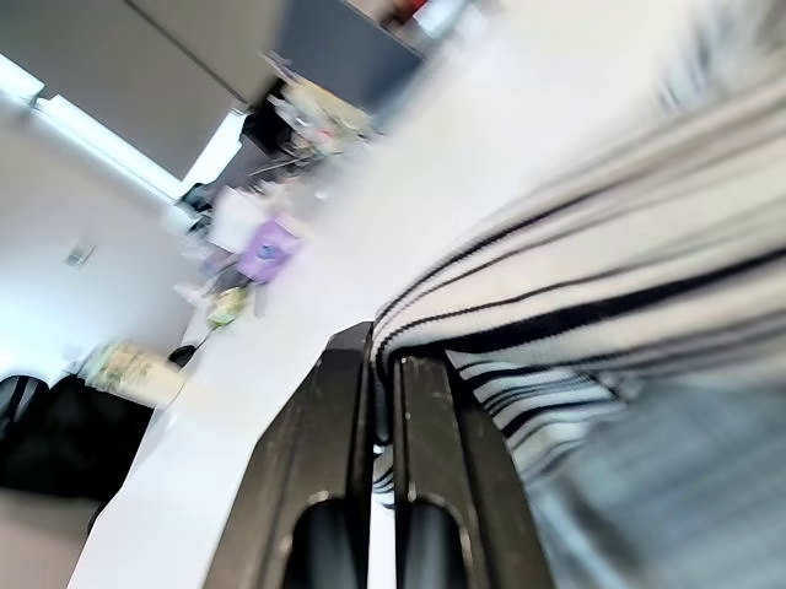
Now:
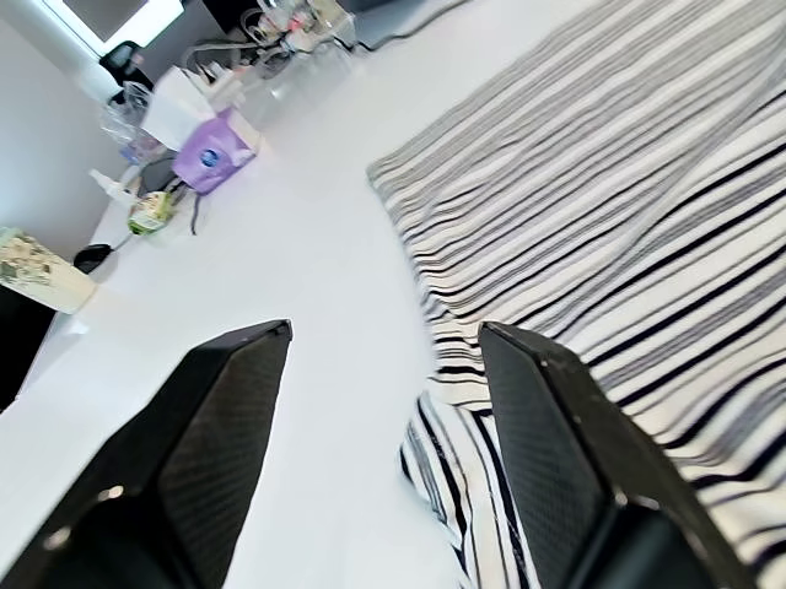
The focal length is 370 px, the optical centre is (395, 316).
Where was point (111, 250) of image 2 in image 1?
[195, 349]
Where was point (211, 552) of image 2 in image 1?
on the gripper
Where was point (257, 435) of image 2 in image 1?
on the gripper
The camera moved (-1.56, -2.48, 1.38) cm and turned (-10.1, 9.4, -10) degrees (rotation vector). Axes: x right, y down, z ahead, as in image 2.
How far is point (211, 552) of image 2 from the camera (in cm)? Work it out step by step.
Match in image 1: it moves with the camera, so can't triangulate
Depth by eye ≈ 6.1 cm
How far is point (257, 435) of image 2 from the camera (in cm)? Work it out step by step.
Match in image 1: it moves with the camera, so can't triangulate
Depth by eye ≈ 7.8 cm
